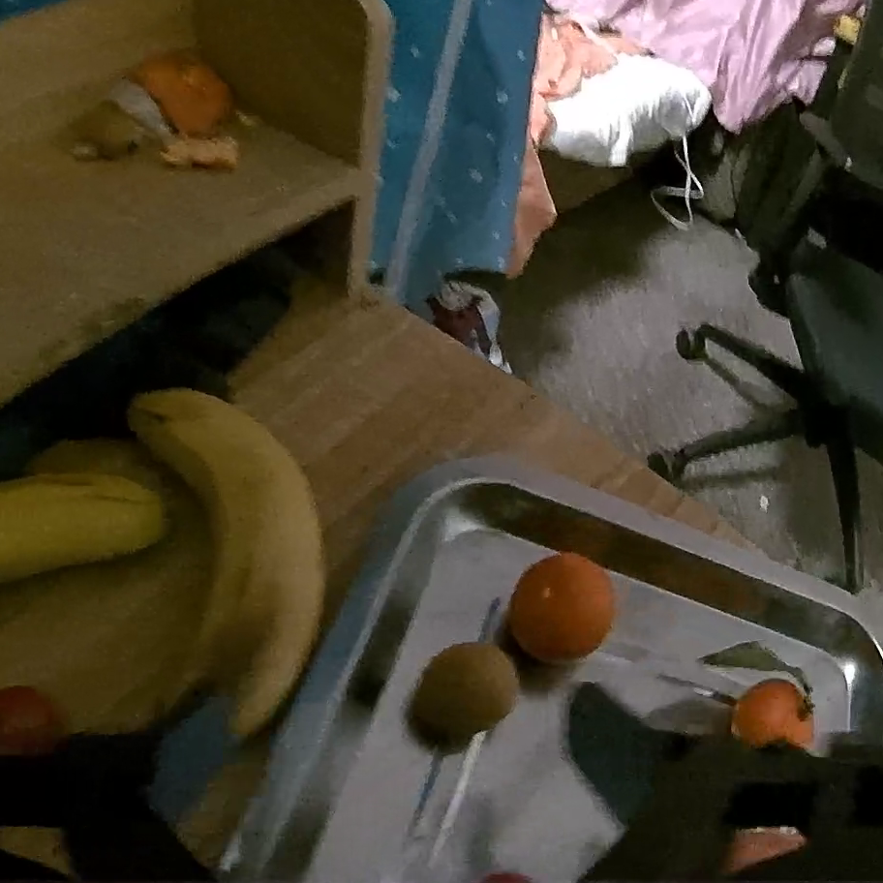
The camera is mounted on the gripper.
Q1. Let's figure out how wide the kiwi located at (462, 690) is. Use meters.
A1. 0.027 meters

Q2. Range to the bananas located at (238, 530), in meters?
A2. 0.211 meters

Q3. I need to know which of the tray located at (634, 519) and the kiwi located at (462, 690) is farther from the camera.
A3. The tray

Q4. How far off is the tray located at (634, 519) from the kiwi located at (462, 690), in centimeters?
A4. 9.5 centimeters

